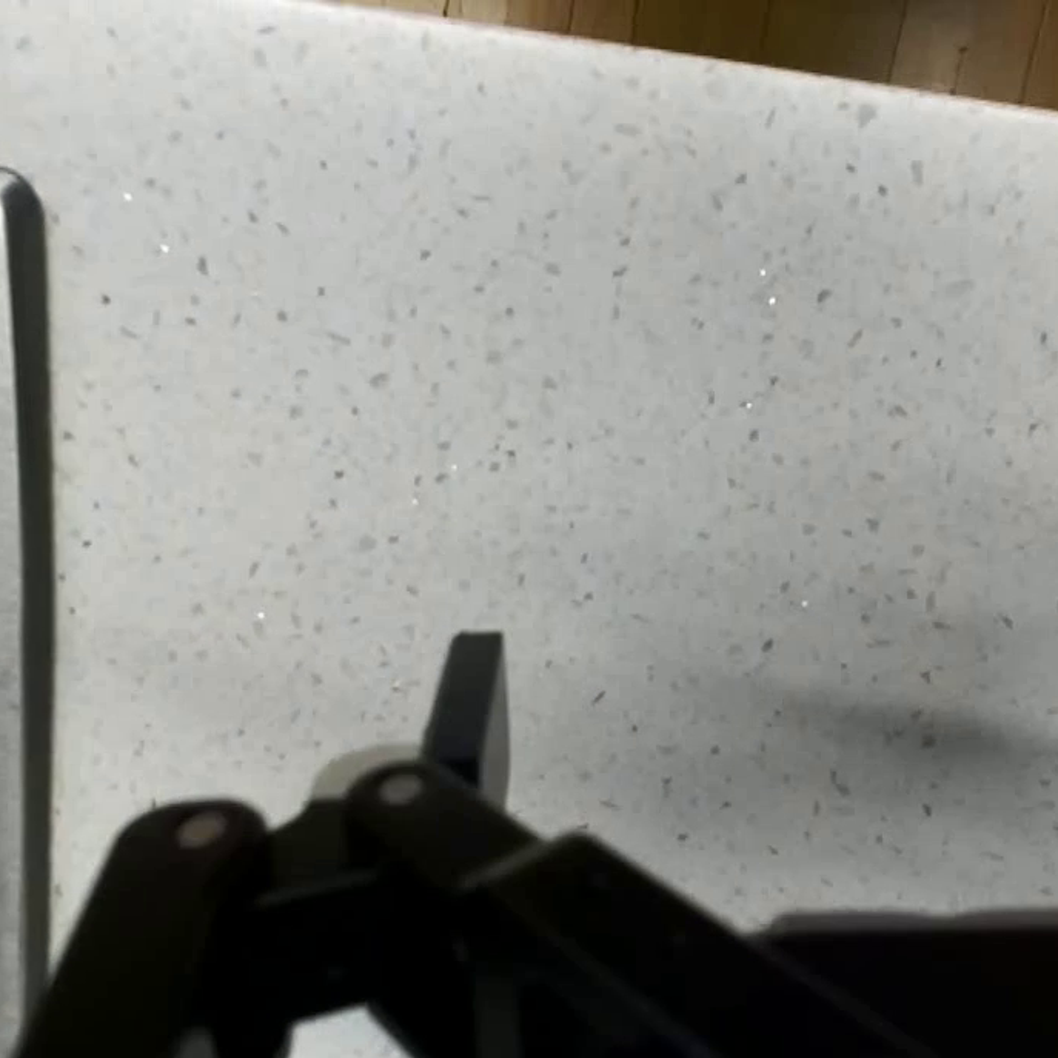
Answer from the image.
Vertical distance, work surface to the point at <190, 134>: 0.0 cm
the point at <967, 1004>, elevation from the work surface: 15.8 cm
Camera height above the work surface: 23.5 cm
